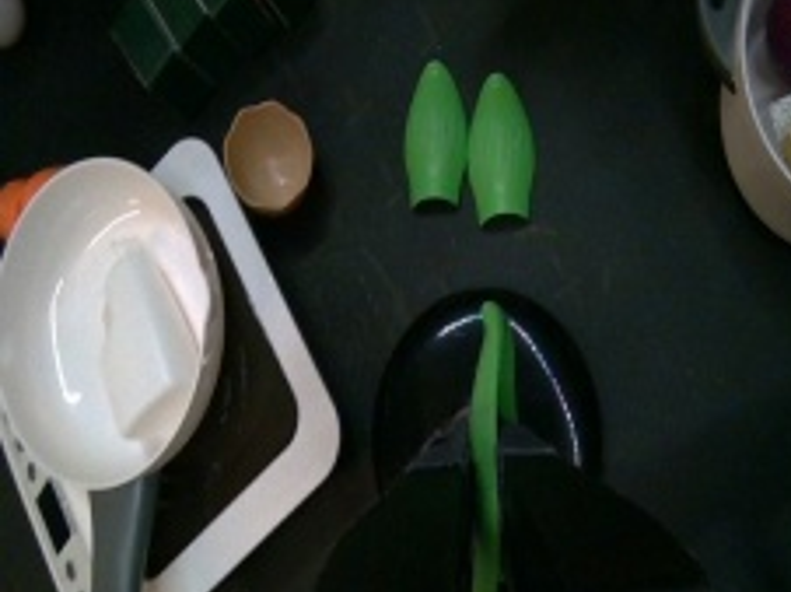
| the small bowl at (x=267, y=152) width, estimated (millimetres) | 45 |
